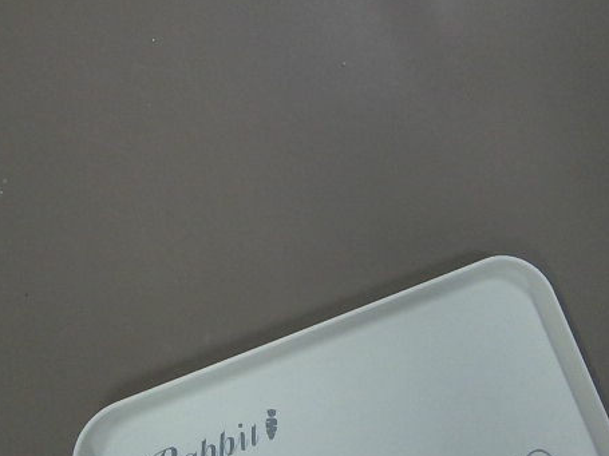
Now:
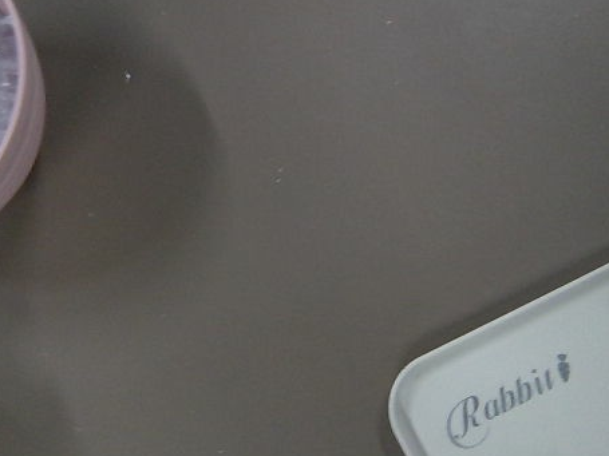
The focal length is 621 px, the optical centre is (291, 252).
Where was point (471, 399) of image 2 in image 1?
[170, 450]
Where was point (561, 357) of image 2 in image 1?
[271, 413]
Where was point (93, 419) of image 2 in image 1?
out of view
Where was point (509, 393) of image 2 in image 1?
[210, 447]
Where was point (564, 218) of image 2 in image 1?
[297, 268]
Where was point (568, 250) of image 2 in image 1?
[296, 301]
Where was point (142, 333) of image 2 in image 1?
out of view
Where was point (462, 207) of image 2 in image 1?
[194, 244]
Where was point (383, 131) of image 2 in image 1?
[122, 152]
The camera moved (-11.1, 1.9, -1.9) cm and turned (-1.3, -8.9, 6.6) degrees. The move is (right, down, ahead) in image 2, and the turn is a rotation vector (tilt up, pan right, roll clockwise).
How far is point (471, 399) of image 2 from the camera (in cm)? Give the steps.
In image 1: (170, 450)
Lens distortion: small
Corrected for the turn = (170, 450) rotated by (1.3, 8.9, -6.6) degrees = (290, 439)
Disparity in x = 290 - 471 = -181 px
Pixels from centre = 290 - 291 = -1 px
Depth = (focal length * move right - pixels from centre * move ahead) / disparity = (621 * (-11.1) - (-1) * (-1.9)) / (-181) = (-6893.1 - 1.9) / (-181) = -6895 / (-181) = 38.1 cm
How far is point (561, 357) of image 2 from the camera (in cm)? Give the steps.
In image 1: (271, 413)
Lens distortion: small
Corrected for the turn = (271, 413) rotated by (1.3, 8.9, -6.6) degrees = (385, 395)
Disparity in x = 385 - 561 = -176 px
Pixels from centre = 385 - 291 = 94 px
Depth = (focal length * move right - pixels from centre * move ahead) / disparity = (621 * (-11.1) - 94 * (-1.9)) / (-176) = (-6893.1 - (-178.6)) / (-176) = -6714.5 / (-176) = 38.2 cm
